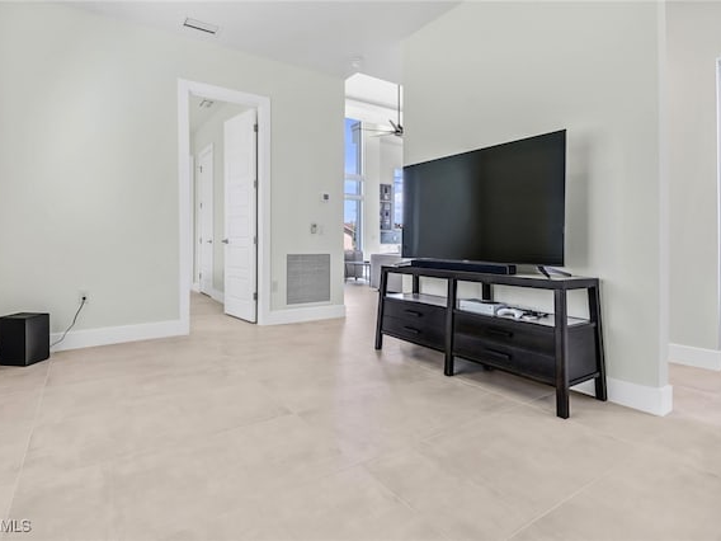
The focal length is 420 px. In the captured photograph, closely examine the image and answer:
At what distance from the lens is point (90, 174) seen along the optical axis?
3.52m

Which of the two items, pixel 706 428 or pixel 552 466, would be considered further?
pixel 706 428

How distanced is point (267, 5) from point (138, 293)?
2.74m

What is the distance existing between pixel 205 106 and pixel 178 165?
2526 millimetres

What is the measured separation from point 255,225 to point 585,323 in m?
3.36

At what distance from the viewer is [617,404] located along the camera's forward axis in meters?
2.34

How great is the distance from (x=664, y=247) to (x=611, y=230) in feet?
0.85

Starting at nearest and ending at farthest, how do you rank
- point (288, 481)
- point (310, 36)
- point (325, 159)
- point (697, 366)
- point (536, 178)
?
1. point (288, 481)
2. point (536, 178)
3. point (697, 366)
4. point (310, 36)
5. point (325, 159)

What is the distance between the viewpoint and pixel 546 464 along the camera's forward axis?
166cm

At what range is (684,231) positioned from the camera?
329 centimetres

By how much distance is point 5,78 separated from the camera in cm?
315

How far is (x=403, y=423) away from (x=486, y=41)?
9.20 feet

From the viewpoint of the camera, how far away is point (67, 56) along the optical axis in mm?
3394

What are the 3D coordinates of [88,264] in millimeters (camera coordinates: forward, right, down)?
(3523, -2337, -49)

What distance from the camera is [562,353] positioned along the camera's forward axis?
7.02ft

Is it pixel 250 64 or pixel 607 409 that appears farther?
pixel 250 64

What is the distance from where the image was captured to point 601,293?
2430 millimetres

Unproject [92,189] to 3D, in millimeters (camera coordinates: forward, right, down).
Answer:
(3526, -2306, -691)

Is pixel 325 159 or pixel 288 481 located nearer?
pixel 288 481

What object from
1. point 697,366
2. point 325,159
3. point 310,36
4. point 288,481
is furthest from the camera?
point 325,159

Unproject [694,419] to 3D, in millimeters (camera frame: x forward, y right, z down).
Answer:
(2138, 1668, 745)

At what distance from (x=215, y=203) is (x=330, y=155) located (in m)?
2.34

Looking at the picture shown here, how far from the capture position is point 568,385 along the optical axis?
2.13 metres
